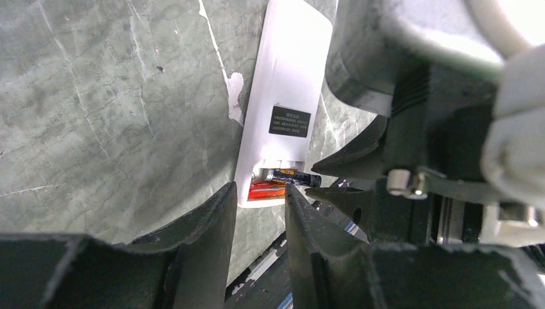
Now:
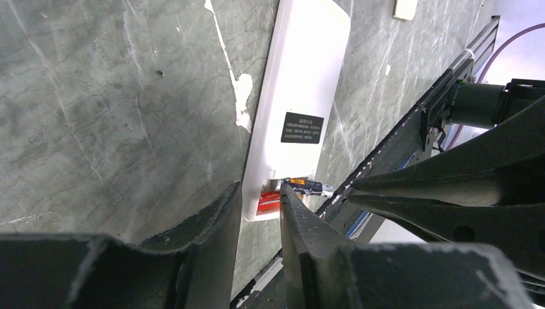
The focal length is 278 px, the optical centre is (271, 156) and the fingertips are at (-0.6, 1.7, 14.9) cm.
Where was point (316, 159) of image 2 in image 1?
[304, 153]
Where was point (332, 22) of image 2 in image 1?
[314, 27]
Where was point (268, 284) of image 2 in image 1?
[264, 274]
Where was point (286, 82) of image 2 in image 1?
[272, 79]
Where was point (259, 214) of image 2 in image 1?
[250, 200]
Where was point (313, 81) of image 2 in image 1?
[298, 79]
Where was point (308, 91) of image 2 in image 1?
[294, 88]
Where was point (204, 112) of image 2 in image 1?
[199, 105]
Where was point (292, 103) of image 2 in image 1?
[279, 98]
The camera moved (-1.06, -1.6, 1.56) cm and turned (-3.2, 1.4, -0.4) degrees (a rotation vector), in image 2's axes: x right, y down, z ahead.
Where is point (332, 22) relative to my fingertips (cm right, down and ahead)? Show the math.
Same point in image 1: (314, 27)
Lens distortion: small
Without the rotation = (314, 27) rotated by (3.2, -1.4, 0.4) degrees = (309, 8)
Shift in x = 309 − 332 = -23 px
Pixels from centre = 309 − 271 = 38 px
Depth = (focal length × move right − pixels from centre × move ahead) / shift = (278 × (-1.06) − 38 × 1.56) / (-23) = (-294.68 − 59.28) / (-23) = -353.96 / (-23) = 15.4 cm
Right of the camera = (x − centre x) × depth / focal length = (332 − 271) × 15.4 / 278 = 3.4 cm
Down from the camera = (y − centre y) × depth / focal length = (22 − 156) × 15.4 / 278 = -7.4 cm
From the fingertips = (right, down, depth) − fingertips = (3.4, -7.4, 15.4) − (-0.6, 1.7, 14.9) = (4.0, -9.1, 0.5) cm
Would the fingertips close on that exact spot? no
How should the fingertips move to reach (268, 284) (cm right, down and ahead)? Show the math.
Same point in image 1: (264, 274)
Lens distortion: small
Without the rotation = (264, 274) rotated by (3.2, -1.4, 0.4) degrees = (257, 256)
Shift in y = 256 − 284 = -28 px
Pixels from centre = 256 − 156 = 100 px
Depth = (focal length × move down − pixels from centre × move ahead) / shift = (278 × (-1.6) − 100 × 1.56) / (-28) = (-444.8 − 156) / (-28) = -600.8 / (-28) = 21.5 cm
Right of the camera = (x − centre x) × depth / focal length = (268 − 271) × 21.5 / 278 = -0.2 cm
Down from the camera = (y − centre y) × depth / focal length = (284 − 156) × 21.5 / 278 = 9.9 cm
From the fingertips = (right, down, depth) − fingertips = (-0.2, 9.9, 21.5) − (-0.6, 1.7, 14.9) = (0.4, 8.2, 6.6) cm
Would the fingertips close on that exact spot? no
